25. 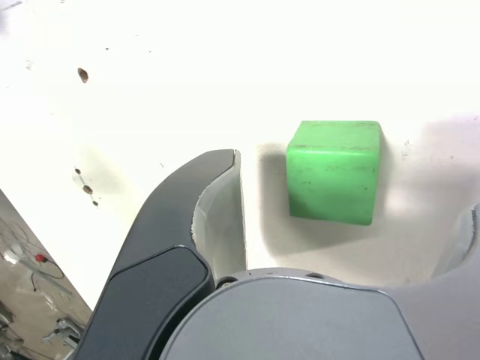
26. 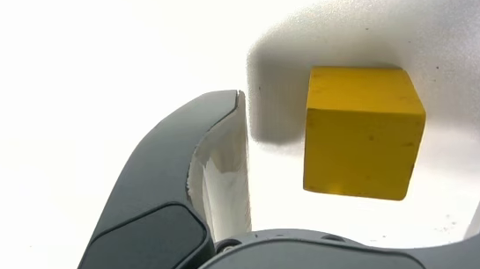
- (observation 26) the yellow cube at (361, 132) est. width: 1.4 inches
